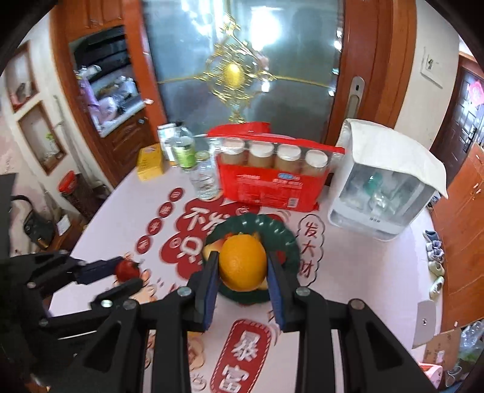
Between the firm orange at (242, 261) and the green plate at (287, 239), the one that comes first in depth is the firm orange.
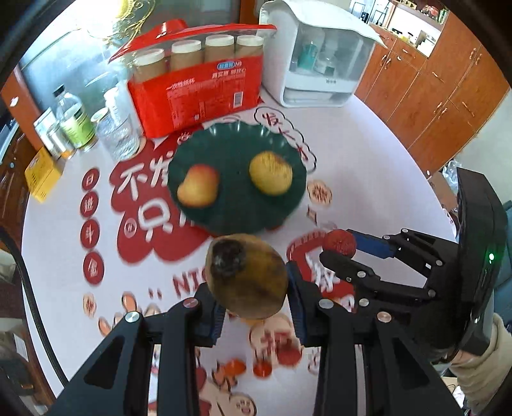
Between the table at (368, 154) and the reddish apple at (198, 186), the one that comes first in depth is the reddish apple.
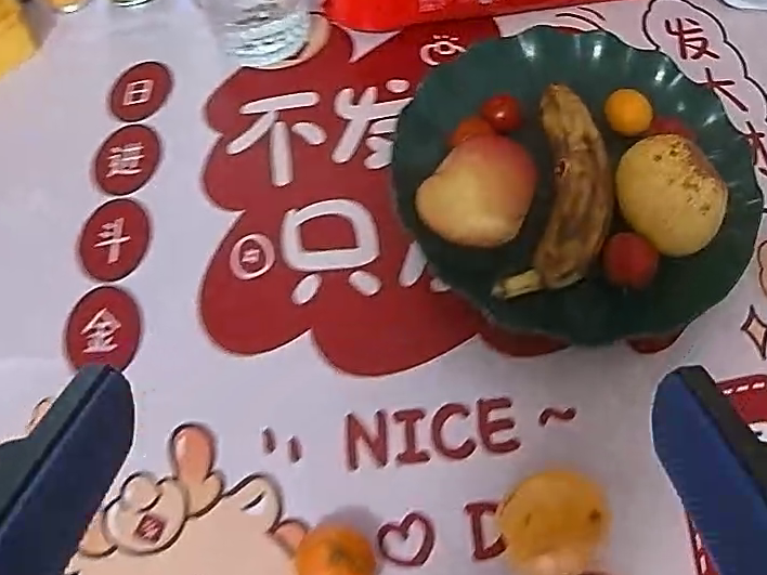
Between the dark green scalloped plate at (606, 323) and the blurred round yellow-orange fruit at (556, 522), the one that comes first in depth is the blurred round yellow-orange fruit.
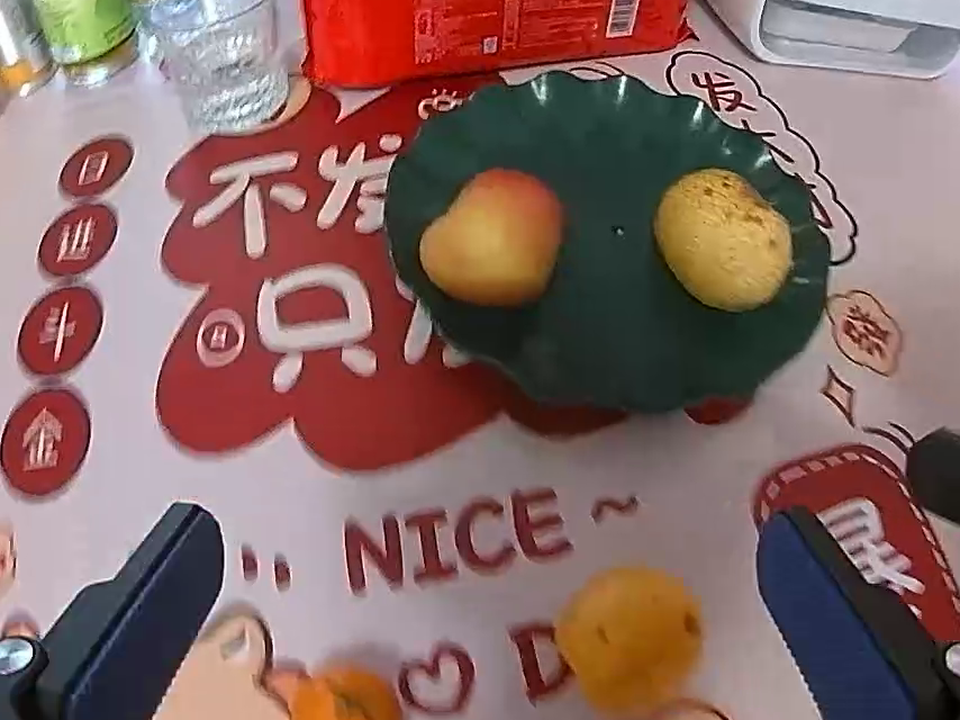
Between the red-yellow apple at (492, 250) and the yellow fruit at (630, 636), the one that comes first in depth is the yellow fruit.
